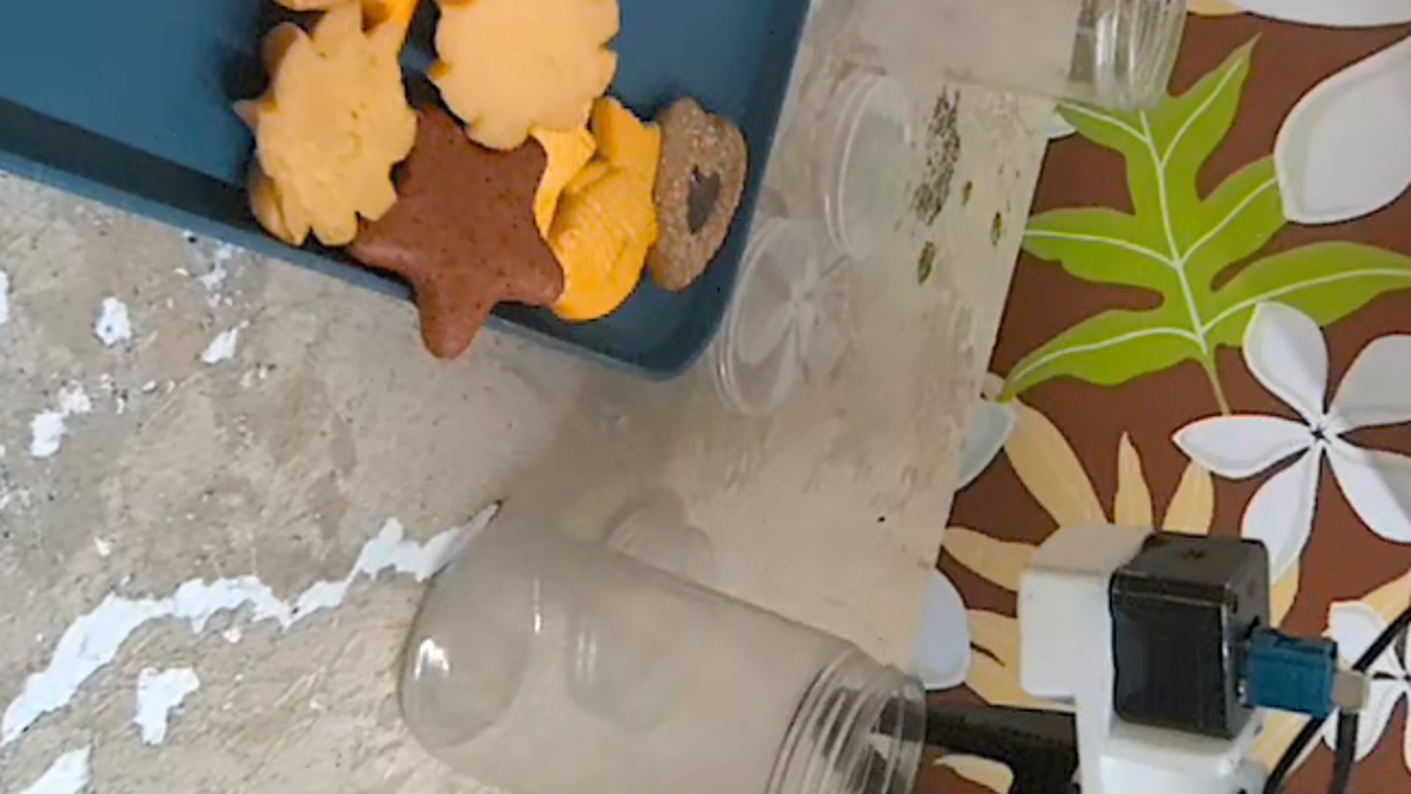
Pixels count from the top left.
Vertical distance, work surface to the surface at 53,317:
0 in
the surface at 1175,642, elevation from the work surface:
7 in
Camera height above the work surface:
9 in
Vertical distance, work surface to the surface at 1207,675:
8 in
